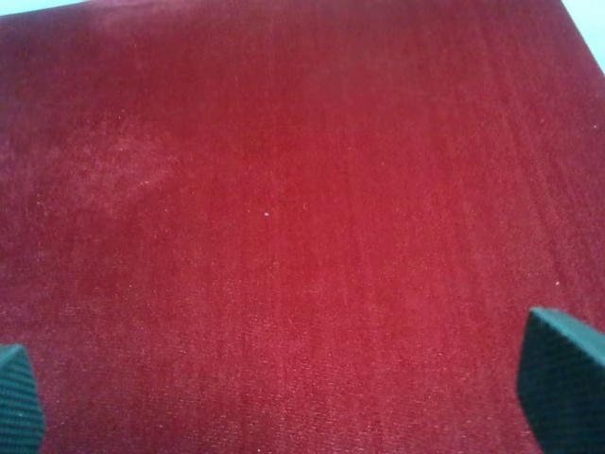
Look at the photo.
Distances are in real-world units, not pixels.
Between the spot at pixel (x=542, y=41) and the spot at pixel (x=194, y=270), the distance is 362 mm.
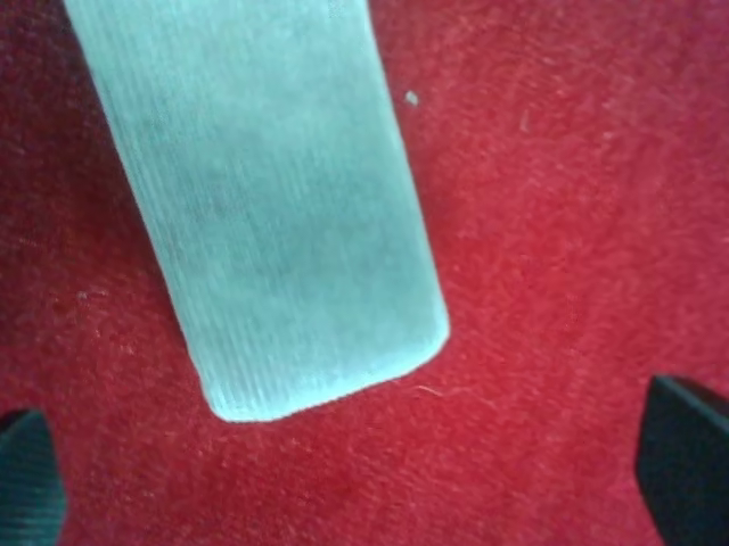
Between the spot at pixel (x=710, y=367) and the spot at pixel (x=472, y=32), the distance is 115 mm.
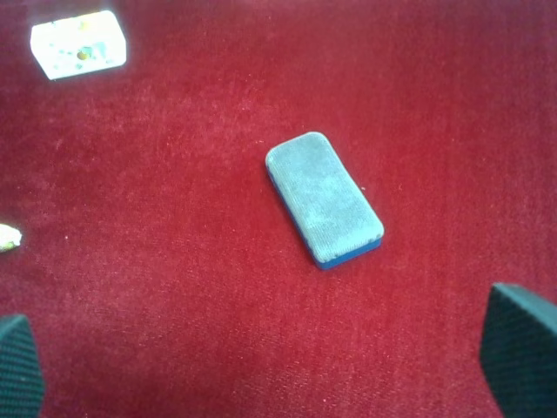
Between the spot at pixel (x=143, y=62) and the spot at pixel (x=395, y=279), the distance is 330 mm.
